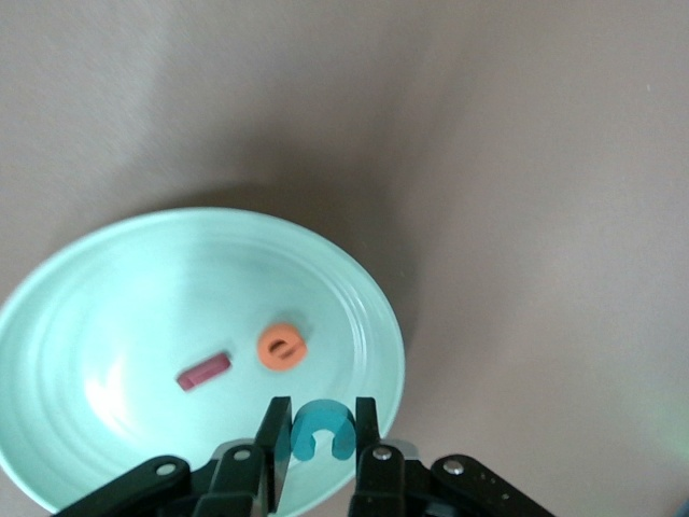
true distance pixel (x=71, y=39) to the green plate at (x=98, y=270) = 9.4 centimetres
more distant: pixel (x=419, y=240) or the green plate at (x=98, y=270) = Pixel (x=419, y=240)
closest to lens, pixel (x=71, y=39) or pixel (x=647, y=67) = Pixel (x=71, y=39)
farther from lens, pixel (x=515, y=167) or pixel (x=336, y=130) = Pixel (x=515, y=167)
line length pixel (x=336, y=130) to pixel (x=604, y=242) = 19.1 centimetres
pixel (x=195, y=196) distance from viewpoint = 19.6 centimetres
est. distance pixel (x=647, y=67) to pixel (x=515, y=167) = 9.4 centimetres
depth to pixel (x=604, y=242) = 26.8 centimetres
